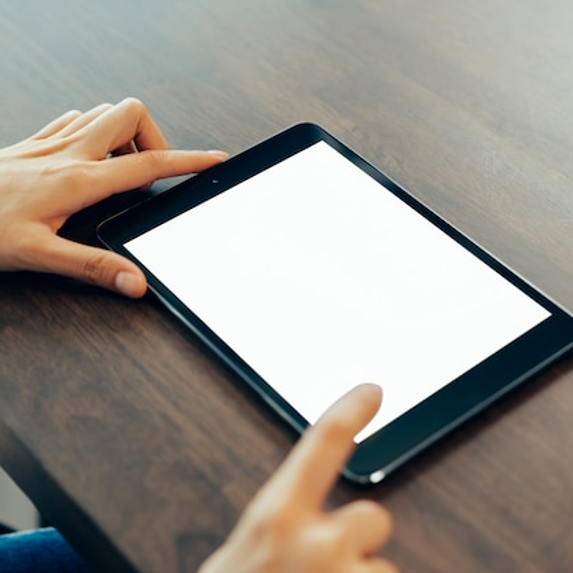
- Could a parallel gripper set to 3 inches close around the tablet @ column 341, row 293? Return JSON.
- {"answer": false}
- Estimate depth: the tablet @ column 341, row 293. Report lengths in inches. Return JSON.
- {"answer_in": 28.8}
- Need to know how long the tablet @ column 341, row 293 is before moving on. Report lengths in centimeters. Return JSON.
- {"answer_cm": 20.0}
